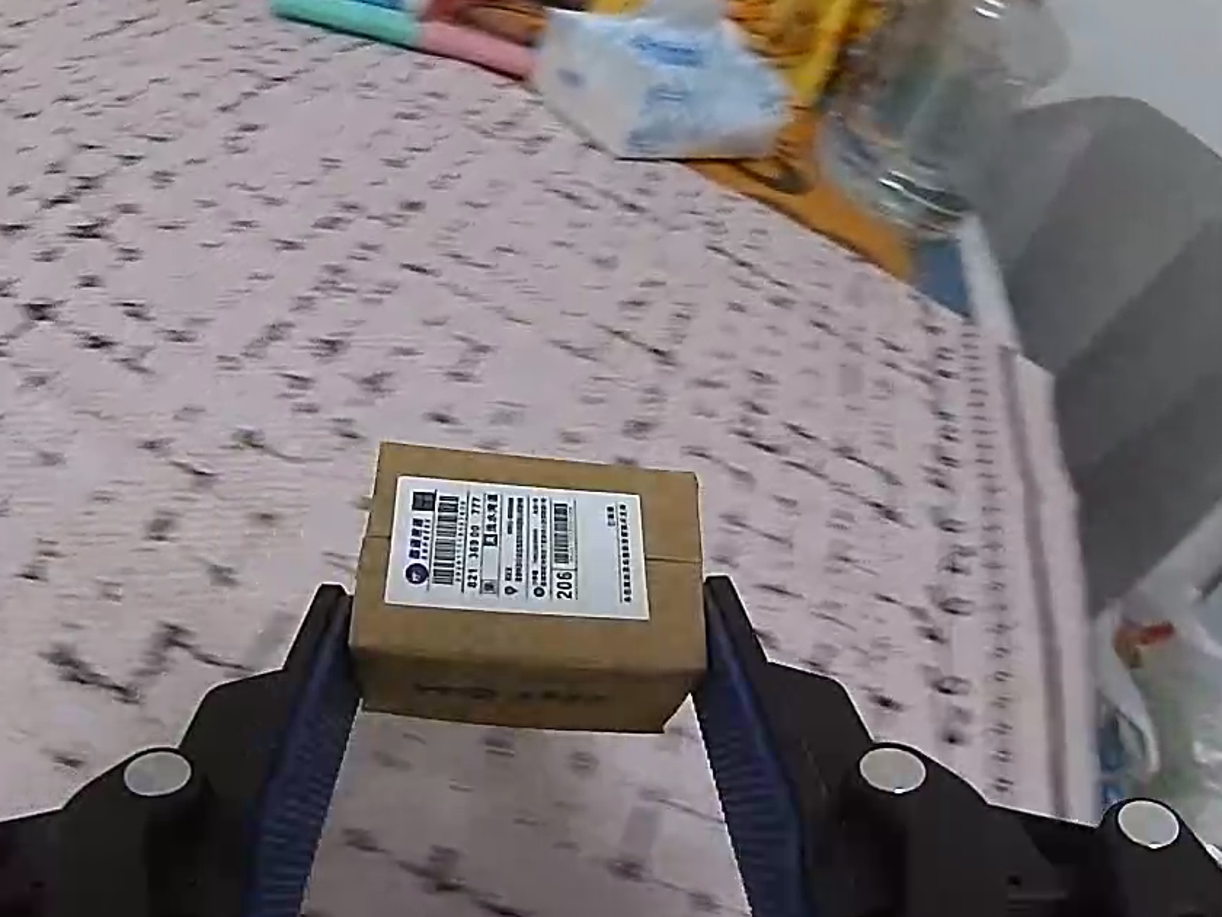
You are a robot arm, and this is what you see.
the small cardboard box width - 44 mm.
